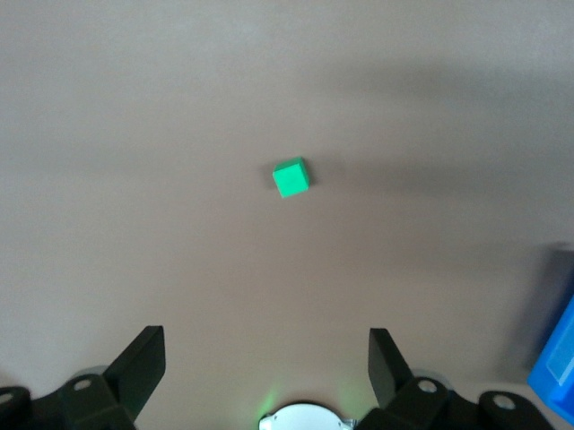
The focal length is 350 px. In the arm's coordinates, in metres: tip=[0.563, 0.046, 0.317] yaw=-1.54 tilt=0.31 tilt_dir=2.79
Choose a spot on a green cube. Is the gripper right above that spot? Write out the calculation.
Green cube: at (290, 174)
Spot straight below the gripper: (307, 184)
Offset right in the picture ≈ -0.022 m
Offset up in the picture ≈ 0.014 m
Picture right, in the arm's axes = (cos(yaw), sin(yaw)) = (cos(-1.54), sin(-1.54)) = (0.031, -1.000)
Picture up, in the arm's axes = (-sin(yaw), cos(yaw)) = (1.000, 0.031)
Move = offset right · picture right + offset up · picture up = -0.022 · (0.031, -1.000) + 0.014 · (1.000, 0.031) = (0.013, 0.022) m
Target = tip + move = (0.563, 0.046) + (0.013, 0.022) = (0.576, 0.068) m
Length of the move = √(0.013² + 0.022²) = 0.026 m
Lined up (within 0.02 m)? 0.026 ≥ 0.02, so no
